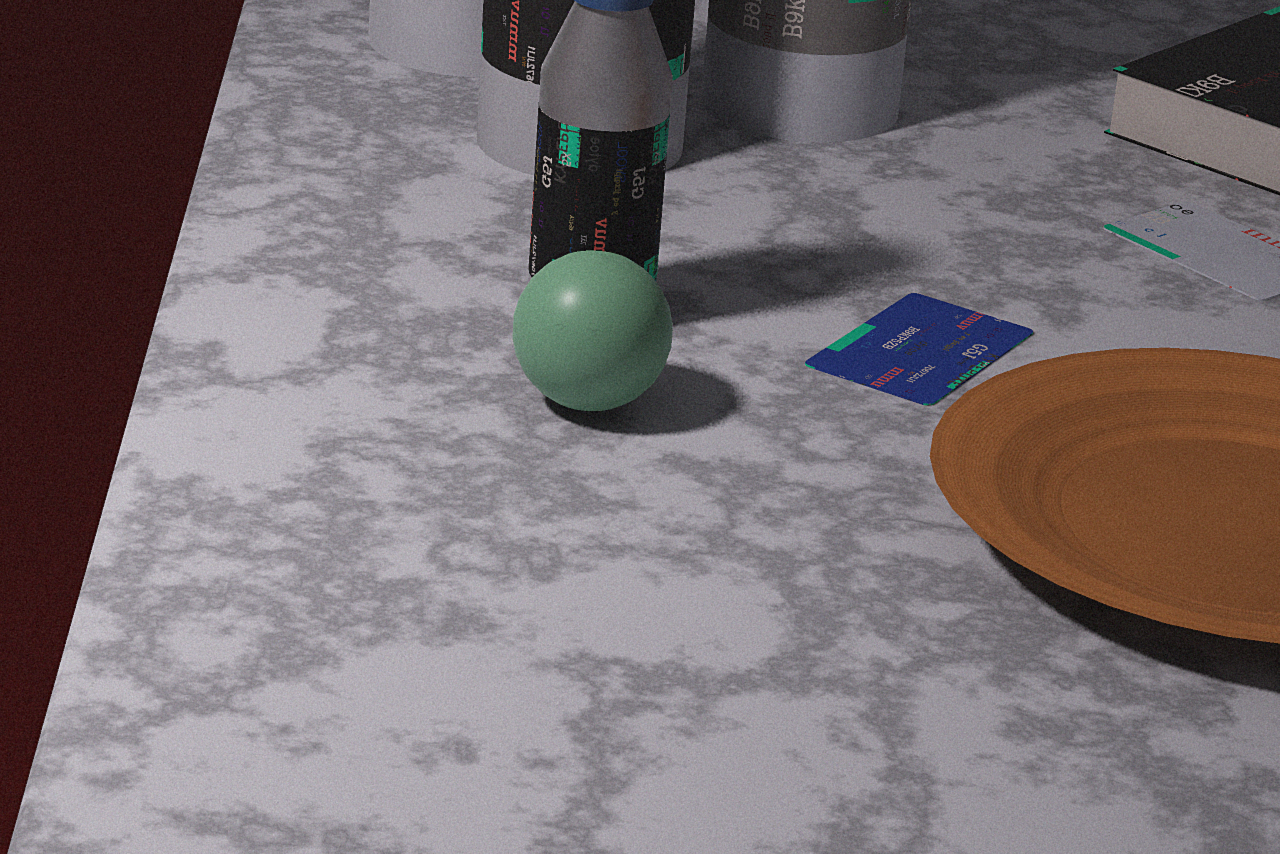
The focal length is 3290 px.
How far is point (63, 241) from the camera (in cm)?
310.4
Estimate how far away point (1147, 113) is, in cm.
144.2
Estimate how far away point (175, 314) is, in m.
1.22
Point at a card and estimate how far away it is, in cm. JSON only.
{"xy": [1208, 246], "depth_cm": 134.8}
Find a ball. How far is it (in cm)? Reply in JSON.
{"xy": [592, 330], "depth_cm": 113.7}
